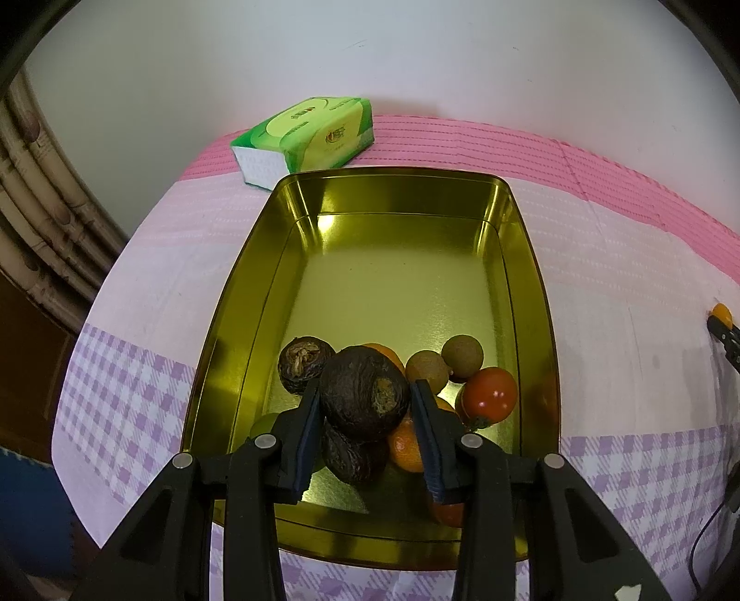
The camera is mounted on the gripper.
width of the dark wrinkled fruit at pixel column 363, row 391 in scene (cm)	3.7
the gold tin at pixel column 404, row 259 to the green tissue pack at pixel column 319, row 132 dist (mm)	151
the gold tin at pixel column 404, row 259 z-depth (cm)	20.6
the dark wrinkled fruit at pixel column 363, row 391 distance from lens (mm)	100
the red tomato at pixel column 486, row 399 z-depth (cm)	12.8
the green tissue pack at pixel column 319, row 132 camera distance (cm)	22.6
